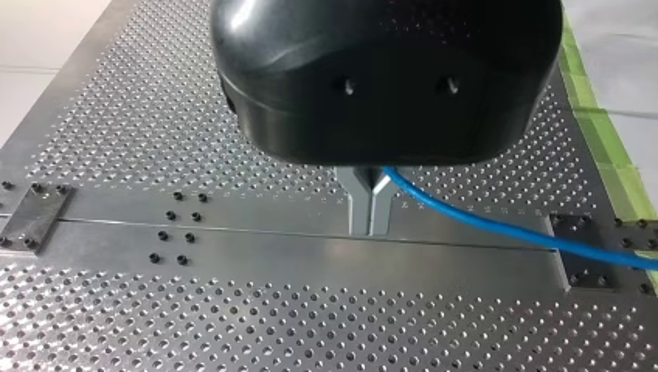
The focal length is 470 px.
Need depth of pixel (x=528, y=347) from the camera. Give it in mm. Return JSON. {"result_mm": 459}
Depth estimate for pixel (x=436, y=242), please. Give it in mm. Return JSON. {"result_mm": 539}
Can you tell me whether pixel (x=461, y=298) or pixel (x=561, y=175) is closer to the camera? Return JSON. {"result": "pixel (x=461, y=298)"}
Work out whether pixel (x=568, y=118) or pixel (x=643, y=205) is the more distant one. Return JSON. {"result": "pixel (x=568, y=118)"}
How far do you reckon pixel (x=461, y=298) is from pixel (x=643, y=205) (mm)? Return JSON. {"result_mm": 280}
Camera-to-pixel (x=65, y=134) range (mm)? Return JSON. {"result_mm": 644}
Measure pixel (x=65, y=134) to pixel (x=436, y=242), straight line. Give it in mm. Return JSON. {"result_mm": 512}
